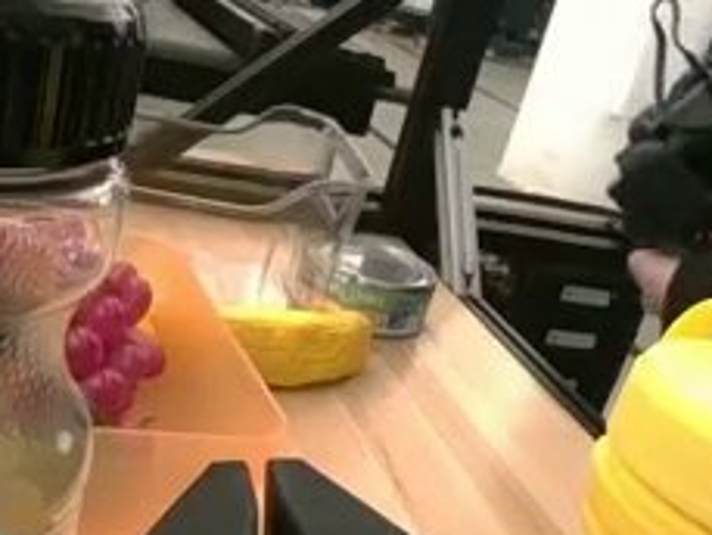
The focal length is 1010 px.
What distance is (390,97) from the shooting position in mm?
941

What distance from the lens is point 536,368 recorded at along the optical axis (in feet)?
2.101

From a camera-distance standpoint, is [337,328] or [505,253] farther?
[505,253]

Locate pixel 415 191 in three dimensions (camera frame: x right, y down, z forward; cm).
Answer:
(4.2, -5.8, 81.1)

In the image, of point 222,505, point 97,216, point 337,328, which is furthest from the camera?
point 337,328

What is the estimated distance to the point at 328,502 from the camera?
0.302ft

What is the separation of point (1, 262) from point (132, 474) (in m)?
0.193

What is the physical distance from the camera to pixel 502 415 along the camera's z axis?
56.4cm

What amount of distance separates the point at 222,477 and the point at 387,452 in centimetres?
39.9

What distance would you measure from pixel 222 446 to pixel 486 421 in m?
0.261

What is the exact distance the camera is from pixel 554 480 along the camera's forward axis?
0.512 metres

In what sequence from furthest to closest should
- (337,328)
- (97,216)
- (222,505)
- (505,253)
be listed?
(505,253), (337,328), (97,216), (222,505)

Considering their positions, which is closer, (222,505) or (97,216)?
(222,505)

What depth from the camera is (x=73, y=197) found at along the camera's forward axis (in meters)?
0.139

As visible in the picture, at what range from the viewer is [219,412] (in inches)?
15.18

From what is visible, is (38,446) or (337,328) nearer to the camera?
(38,446)

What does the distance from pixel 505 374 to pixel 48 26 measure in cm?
52.4

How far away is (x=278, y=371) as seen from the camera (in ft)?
1.702

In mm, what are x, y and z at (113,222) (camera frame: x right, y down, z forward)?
(-38, -7, 154)

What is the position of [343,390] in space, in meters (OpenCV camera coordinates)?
(-0.008, 0.065, 0.538)

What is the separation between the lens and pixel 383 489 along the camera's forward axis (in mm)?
457

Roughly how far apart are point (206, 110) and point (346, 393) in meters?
0.314

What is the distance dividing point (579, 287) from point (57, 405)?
75.5 cm
